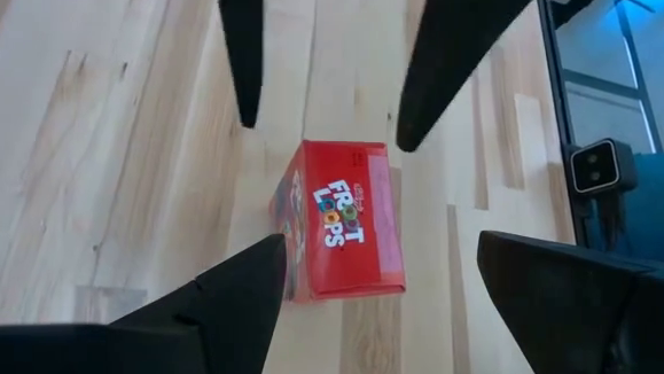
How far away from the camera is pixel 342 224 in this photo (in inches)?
6.44

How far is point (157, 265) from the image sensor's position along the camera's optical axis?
24.9 centimetres

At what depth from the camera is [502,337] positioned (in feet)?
0.989

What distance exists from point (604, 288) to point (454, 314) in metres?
0.256

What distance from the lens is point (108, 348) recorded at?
4.1 centimetres

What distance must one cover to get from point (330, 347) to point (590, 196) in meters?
0.288

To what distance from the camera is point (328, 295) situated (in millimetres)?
155

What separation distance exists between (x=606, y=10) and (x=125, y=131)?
111.13 inches

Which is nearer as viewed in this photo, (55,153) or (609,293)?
(609,293)

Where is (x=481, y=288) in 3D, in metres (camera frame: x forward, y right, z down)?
(0.310, 0.127, 0.086)

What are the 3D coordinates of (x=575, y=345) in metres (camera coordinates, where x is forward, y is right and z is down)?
(0.066, 0.045, 0.029)

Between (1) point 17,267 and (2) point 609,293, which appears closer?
(2) point 609,293

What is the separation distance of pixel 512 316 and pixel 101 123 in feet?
0.934

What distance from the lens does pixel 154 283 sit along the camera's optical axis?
246mm

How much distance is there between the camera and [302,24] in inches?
13.61

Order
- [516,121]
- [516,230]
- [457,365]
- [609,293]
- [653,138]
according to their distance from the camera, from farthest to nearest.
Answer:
[653,138]
[516,121]
[516,230]
[457,365]
[609,293]

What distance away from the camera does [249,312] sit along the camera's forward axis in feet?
0.259

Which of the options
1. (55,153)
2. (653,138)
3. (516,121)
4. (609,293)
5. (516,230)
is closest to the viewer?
(609,293)

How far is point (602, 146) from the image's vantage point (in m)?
0.341

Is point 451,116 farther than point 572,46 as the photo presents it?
No

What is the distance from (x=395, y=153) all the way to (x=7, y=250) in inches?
10.97

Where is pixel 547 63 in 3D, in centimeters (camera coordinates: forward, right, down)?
(42.4, 25.4, -14.5)
